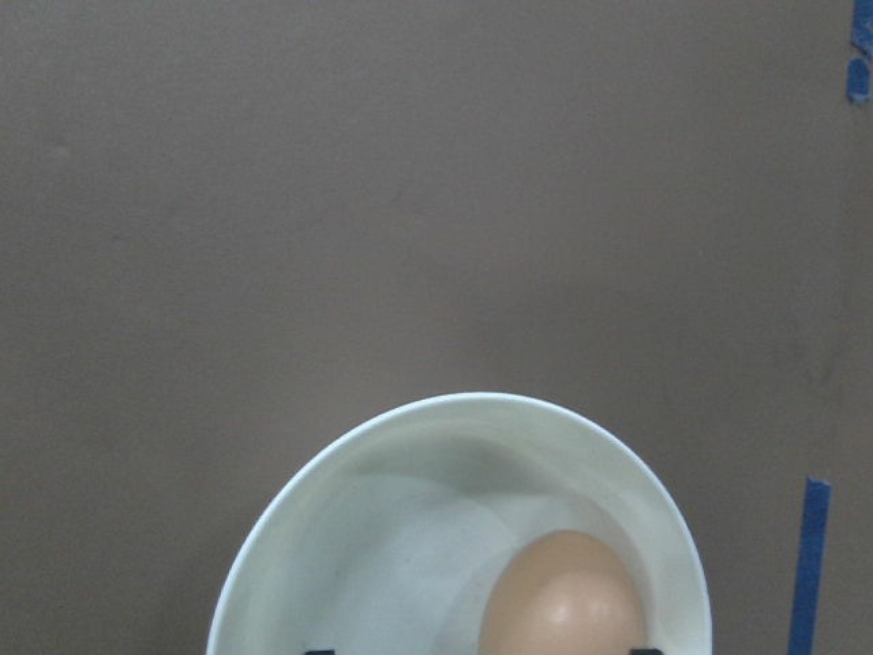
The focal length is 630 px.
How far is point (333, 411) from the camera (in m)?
0.19
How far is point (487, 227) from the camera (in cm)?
20.4
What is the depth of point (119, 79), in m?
0.18
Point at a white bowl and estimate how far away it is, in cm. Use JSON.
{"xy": [377, 556], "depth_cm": 18.4}
